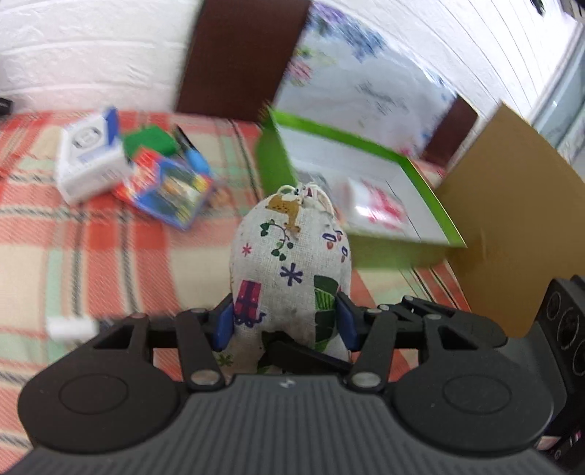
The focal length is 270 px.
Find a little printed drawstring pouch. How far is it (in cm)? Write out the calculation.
Location: (291, 263)
Edges: (230, 275), (350, 281)
Size in the image = √((350 − 230)² + (281 − 275)²) = 120 px
Physical size ≈ 6.5 cm
Distance = focal length × physical size ÷ size in the image = 270 × 6.5 ÷ 120 = 14.6 cm
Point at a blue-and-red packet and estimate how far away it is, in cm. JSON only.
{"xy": [168, 190], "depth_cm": 24.1}
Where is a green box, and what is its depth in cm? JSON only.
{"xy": [369, 252], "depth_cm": 27.8}
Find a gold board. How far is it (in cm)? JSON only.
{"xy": [512, 219], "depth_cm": 30.2}
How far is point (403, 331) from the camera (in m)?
0.088
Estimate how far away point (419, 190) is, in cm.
42.7
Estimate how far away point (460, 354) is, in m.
0.062
